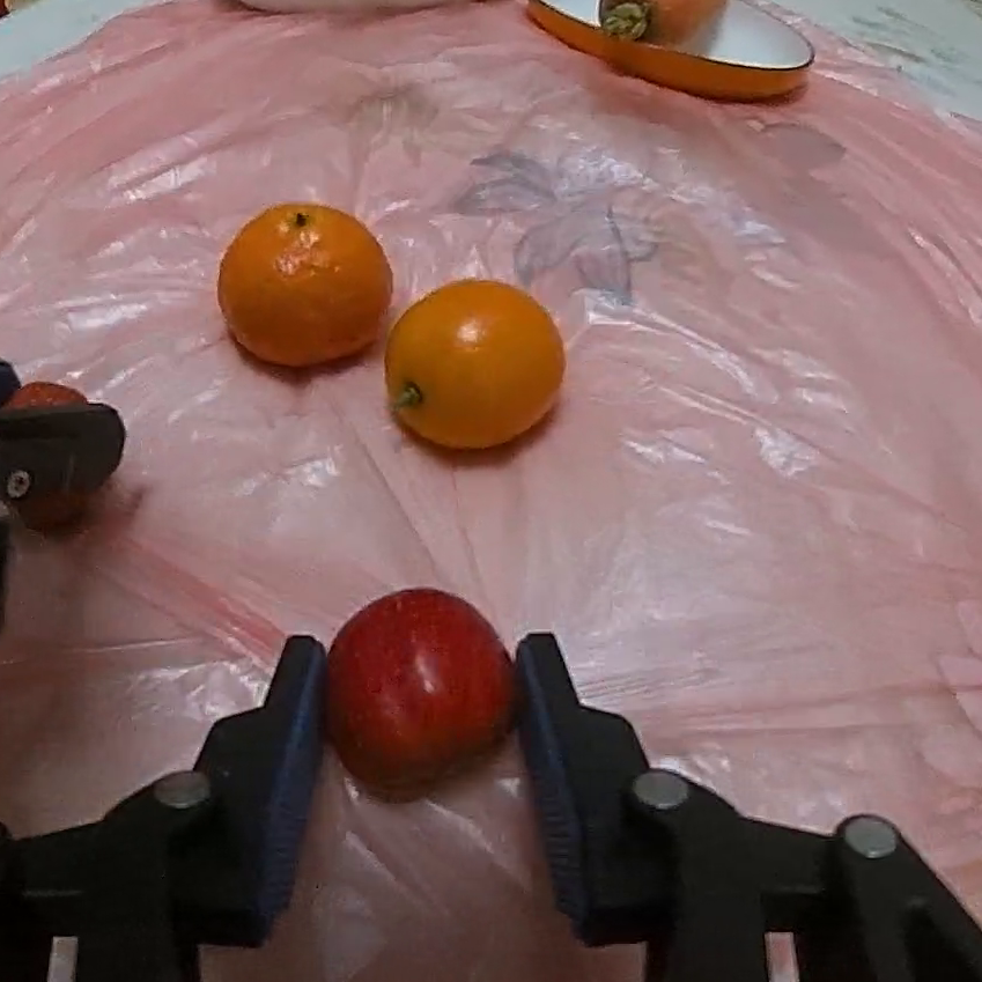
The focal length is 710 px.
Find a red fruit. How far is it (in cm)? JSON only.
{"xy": [422, 678], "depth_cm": 9.9}
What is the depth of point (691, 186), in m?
0.230
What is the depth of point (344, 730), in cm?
10.1
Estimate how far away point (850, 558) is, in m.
0.143
